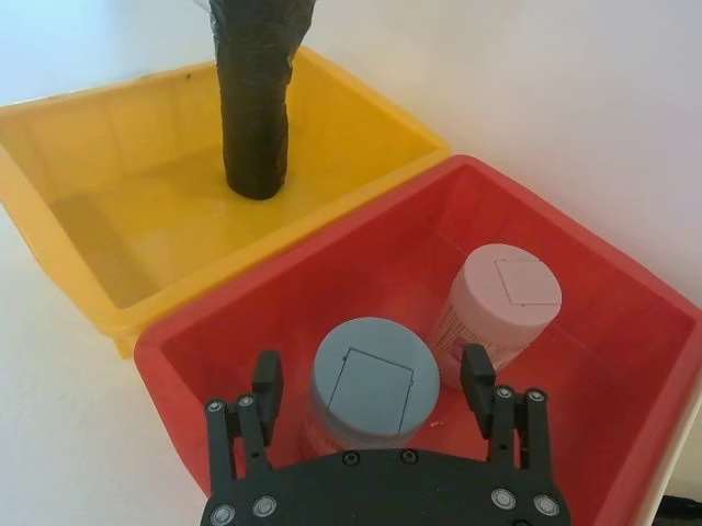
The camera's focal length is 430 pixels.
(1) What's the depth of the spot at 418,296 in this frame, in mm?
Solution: I'd say 303 mm.
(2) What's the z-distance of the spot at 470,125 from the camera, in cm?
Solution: Roughly 36.9 cm.
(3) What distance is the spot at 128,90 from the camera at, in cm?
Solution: 28.6 cm, roughly.
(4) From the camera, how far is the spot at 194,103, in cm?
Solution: Around 32.2 cm.
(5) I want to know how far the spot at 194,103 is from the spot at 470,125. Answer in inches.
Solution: Around 8.8 in, point to point.
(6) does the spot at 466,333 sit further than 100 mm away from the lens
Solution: Yes
